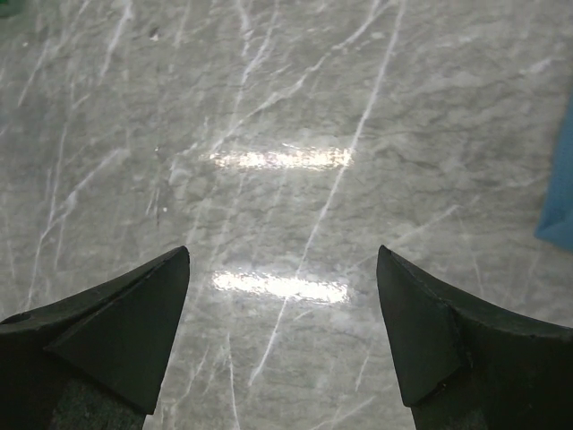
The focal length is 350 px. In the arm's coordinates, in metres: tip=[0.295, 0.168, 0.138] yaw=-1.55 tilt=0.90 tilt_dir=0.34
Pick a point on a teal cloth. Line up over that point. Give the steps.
Teal cloth: pixel (556, 223)
Spot straight below the gripper: (350, 232)
Gap right in the picture ≈ 0.130 m
Gap up in the picture ≈ 0.010 m
Picture right, in the arm's axes = (cos(yaw), sin(yaw)) = (cos(-1.55), sin(-1.55)) = (0.021, -1.000)
Picture up, in the arm's axes = (-sin(yaw), cos(yaw)) = (1.000, 0.021)
Move = gap right * picture right + gap up * picture up = 0.130 * (0.021, -1.000) + 0.010 * (1.000, 0.021) = (0.013, -0.130) m
Goal = tip + move = (0.295, 0.168) + (0.013, -0.130) = (0.308, 0.038) m
Distance to move = sqrt(0.013^2 + (-0.130)^2) = 0.131 m
Lined up before the move (within 0.02 m)? 0.131 >= 0.02, so no
